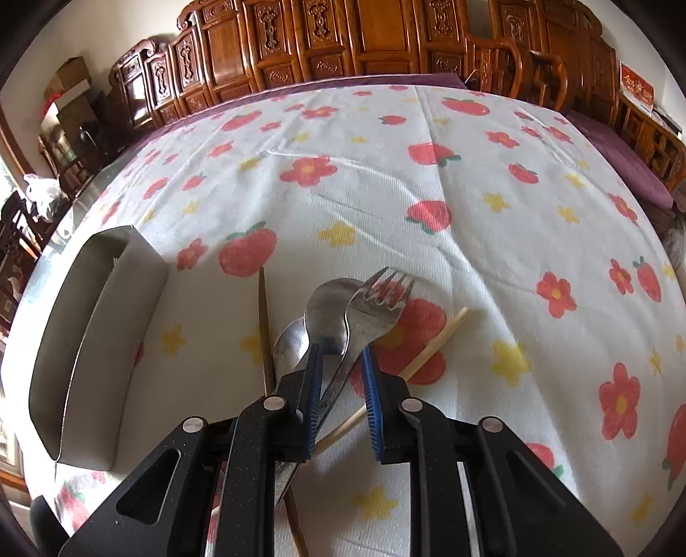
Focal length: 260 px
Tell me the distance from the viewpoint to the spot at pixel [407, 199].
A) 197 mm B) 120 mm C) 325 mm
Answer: A
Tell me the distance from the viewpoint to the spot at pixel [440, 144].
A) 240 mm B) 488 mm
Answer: A
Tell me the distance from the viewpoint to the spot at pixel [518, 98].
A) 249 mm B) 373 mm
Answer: B
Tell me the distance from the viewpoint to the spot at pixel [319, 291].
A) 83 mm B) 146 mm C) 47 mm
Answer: B
